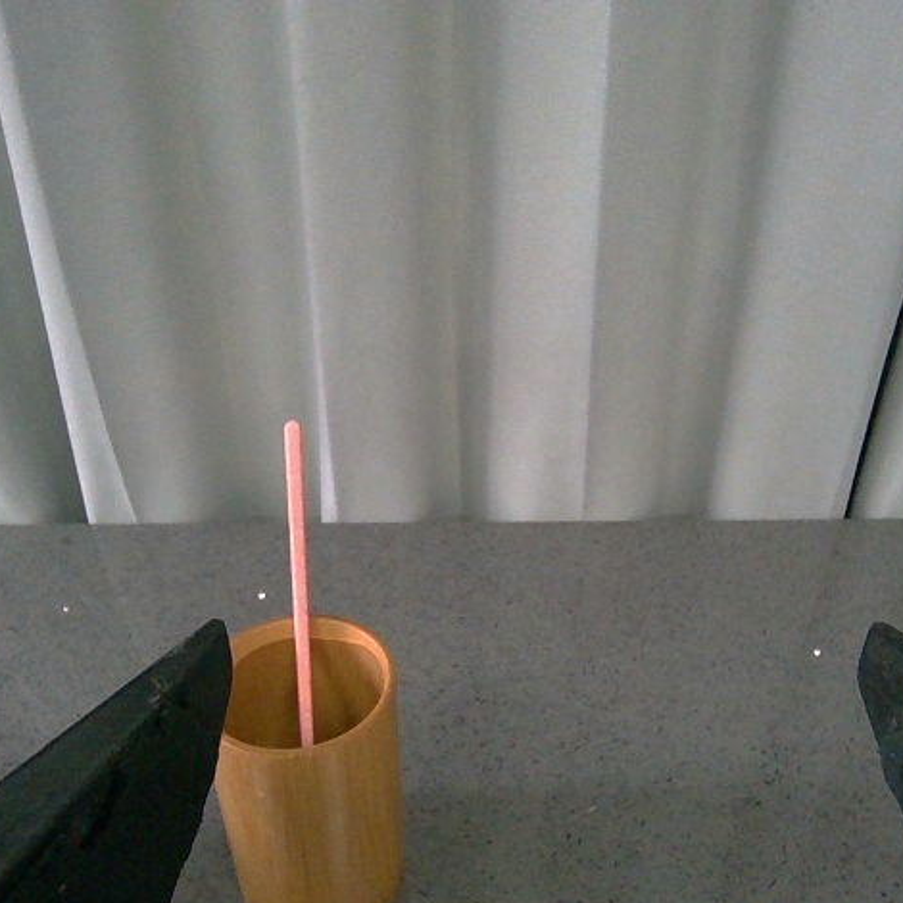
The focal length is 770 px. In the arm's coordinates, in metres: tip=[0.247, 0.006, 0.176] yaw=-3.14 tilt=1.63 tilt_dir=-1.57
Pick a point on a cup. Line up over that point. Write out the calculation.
Cup: pixel (310, 811)
Where the gripper would land: below the picture
Offset right in the picture ≈ -0.074 m
Offset up in the picture ≈ 0.125 m
Picture right, in the arm's axes = (cos(yaw), sin(yaw)) = (cos(-3.14), sin(-3.14)) = (-1.000, -0.002)
Picture up, in the arm's axes = (-sin(yaw), cos(yaw)) = (0.002, -1.000)
Move = offset right × picture right + offset up × picture up = -0.074 × (-1.000, -0.002) + 0.125 × (0.002, -1.000) = (0.074, -0.125) m
New position = tip + move = (0.247, 0.006) + (0.074, -0.125) = (0.321, -0.119) m
Distance to move = √(0.074² + (-0.125)²) = 0.145 m
Lined up before the move (within 0.02 m)? 0.145 ≥ 0.02, so no
